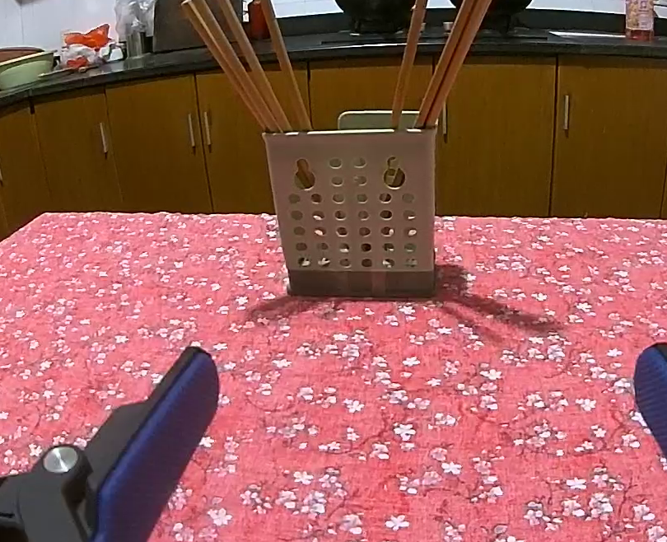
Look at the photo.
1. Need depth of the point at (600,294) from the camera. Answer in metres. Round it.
0.39 metres
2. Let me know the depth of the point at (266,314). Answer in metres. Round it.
0.42 metres
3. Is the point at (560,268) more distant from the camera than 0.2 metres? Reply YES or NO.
YES
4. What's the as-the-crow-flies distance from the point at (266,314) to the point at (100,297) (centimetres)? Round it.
18 centimetres
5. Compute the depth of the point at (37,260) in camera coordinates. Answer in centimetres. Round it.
55 centimetres
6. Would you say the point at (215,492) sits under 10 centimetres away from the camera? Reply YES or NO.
NO
